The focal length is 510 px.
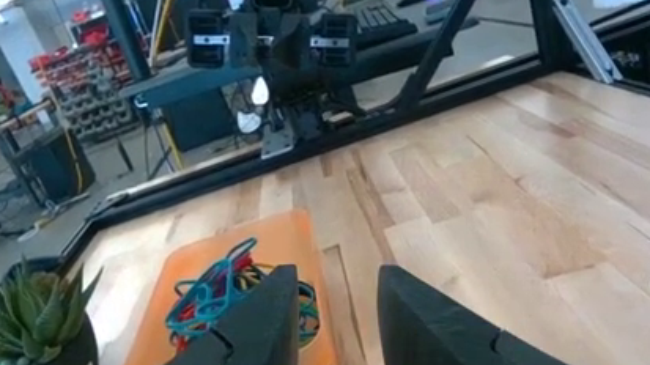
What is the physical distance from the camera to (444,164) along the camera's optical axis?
1.343 feet

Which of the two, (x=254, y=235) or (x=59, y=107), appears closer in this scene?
(x=254, y=235)

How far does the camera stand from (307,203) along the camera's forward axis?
0.43m

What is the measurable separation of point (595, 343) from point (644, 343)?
0.02 m

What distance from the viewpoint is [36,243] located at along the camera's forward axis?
2.65 meters

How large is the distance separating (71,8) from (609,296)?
12.734 feet

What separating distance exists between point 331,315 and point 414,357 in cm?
22.9

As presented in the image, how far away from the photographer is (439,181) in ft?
1.29

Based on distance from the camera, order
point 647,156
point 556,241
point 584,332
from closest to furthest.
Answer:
point 584,332 → point 556,241 → point 647,156

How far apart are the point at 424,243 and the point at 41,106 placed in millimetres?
3691

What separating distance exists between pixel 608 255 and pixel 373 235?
0.14 m

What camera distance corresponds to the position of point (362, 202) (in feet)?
1.32

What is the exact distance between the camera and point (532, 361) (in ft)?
0.22

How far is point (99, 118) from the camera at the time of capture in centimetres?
346.5

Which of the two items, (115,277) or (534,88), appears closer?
(115,277)

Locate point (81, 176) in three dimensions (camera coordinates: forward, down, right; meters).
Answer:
(3.256, -0.037, -1.611)

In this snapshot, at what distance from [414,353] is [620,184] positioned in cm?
29.4

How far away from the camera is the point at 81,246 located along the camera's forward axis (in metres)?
0.51

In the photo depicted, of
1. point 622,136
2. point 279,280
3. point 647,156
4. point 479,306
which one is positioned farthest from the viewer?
point 622,136

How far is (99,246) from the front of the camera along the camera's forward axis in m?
0.49

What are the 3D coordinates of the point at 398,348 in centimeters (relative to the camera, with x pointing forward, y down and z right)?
(9.0, 2.9, 1.3)

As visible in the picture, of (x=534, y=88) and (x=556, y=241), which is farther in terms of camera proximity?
(x=534, y=88)

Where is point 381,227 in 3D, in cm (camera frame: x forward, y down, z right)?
(36.7, 3.2, 4.0)
